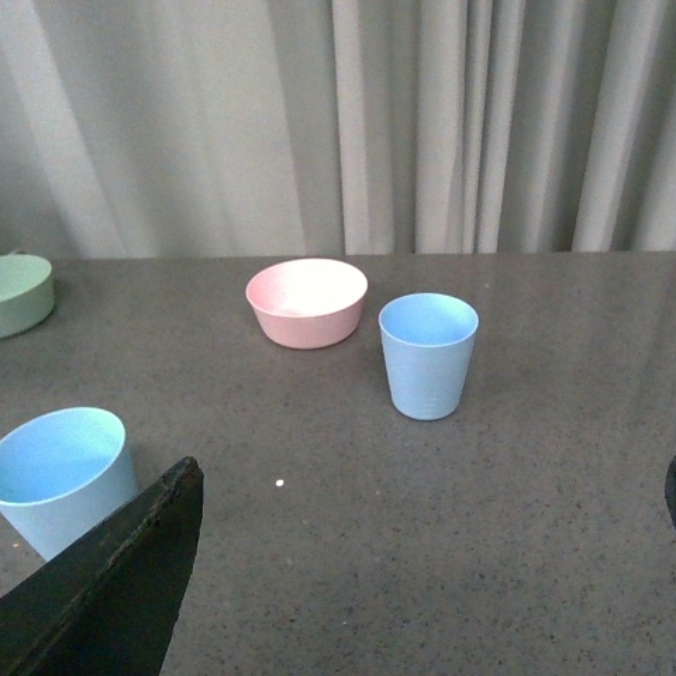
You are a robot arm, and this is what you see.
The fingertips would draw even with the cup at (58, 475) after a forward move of 7 inches.
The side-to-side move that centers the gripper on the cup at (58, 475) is 9 inches left.
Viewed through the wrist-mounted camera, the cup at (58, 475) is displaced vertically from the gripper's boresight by 7 inches down.
